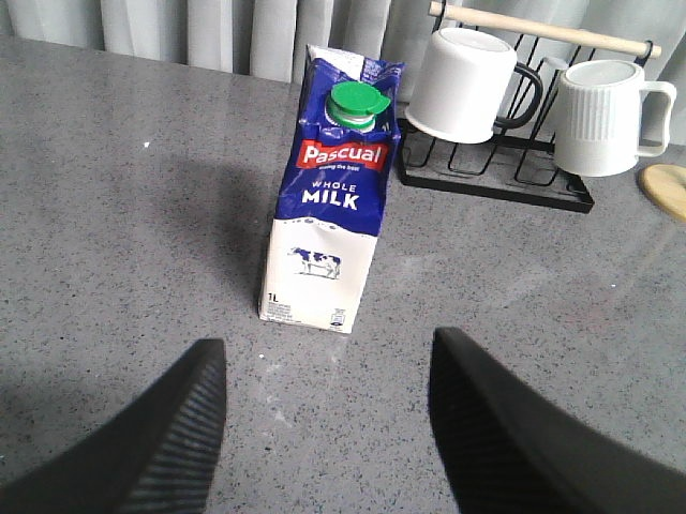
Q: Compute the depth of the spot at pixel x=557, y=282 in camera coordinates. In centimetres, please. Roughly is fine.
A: 52 cm.
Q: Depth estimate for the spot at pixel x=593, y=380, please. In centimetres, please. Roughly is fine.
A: 44 cm.
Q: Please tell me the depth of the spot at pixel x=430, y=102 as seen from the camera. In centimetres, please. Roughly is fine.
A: 53 cm.
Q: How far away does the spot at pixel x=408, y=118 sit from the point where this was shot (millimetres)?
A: 553 mm.
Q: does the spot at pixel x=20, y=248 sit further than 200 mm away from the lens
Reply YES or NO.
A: YES.
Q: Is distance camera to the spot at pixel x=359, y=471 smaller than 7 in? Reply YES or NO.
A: NO.
